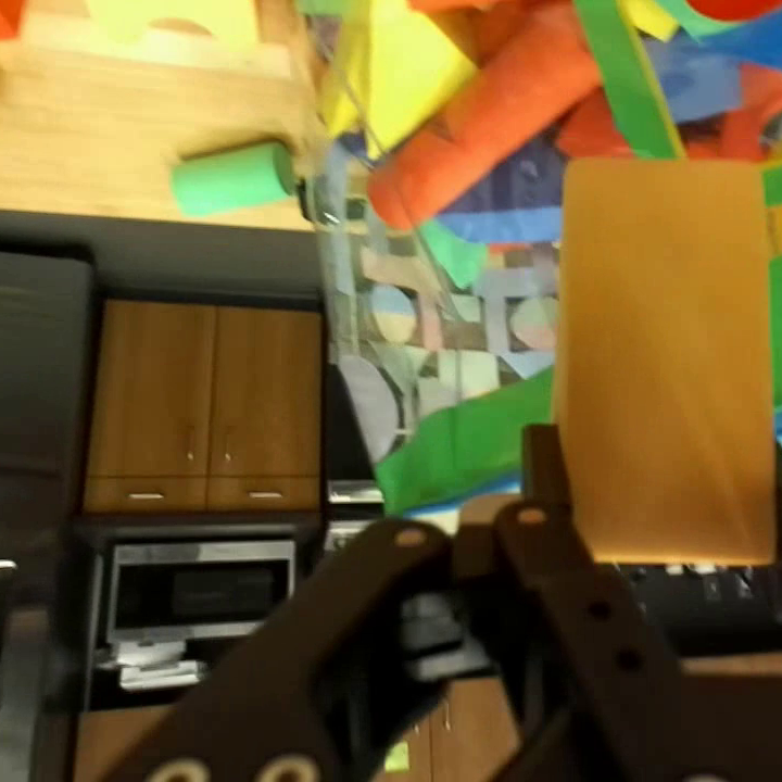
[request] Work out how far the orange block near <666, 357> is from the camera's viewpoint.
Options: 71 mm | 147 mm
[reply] 147 mm
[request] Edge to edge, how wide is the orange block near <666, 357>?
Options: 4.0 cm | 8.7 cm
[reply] 4.0 cm
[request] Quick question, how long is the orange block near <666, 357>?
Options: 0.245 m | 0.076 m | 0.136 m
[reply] 0.076 m
